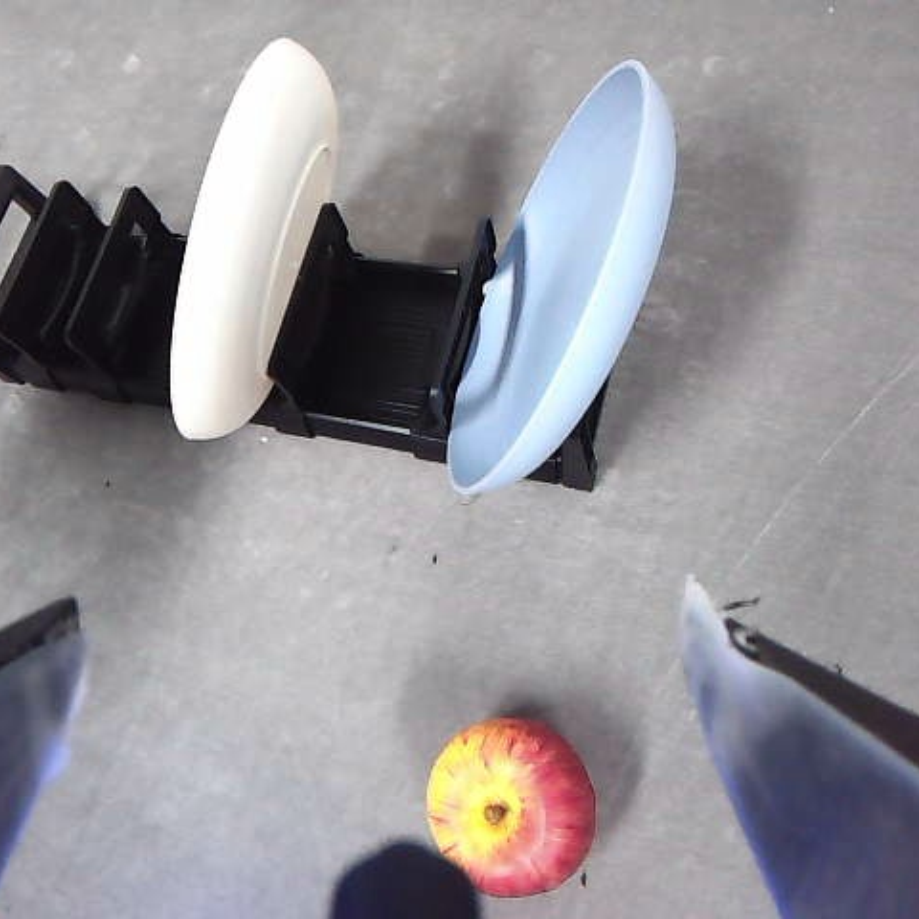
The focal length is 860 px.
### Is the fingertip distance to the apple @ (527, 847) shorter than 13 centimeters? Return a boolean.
True

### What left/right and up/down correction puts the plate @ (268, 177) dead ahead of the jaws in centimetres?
Left 5.0 centimeters; up 5.1 centimeters.

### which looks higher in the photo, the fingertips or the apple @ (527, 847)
The fingertips.

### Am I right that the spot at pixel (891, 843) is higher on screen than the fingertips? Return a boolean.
False.

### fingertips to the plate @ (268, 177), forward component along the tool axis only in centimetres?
25.6 centimeters.

